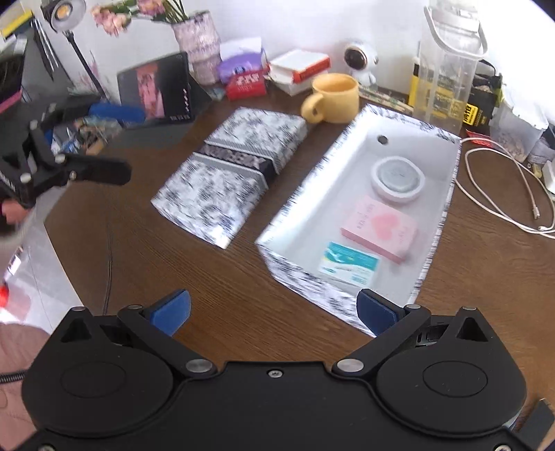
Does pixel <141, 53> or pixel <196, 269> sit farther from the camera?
Pixel <141, 53>
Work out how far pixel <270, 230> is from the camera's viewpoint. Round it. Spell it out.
Ten inches
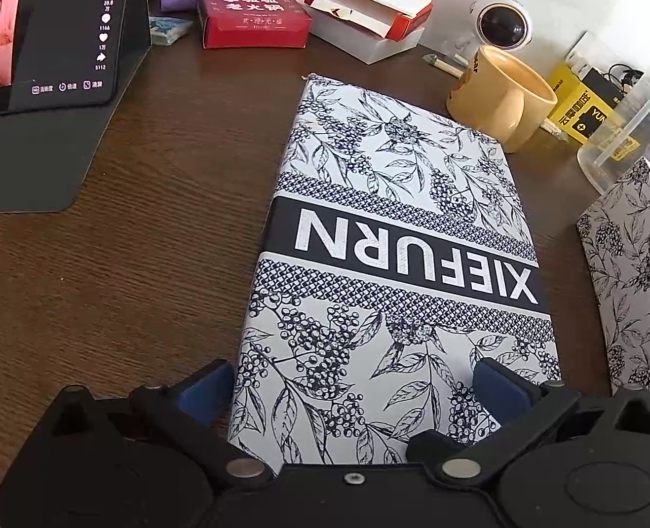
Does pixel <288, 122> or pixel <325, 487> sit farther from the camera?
Pixel <288, 122>
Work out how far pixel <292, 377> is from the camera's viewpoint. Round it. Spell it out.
Five inches
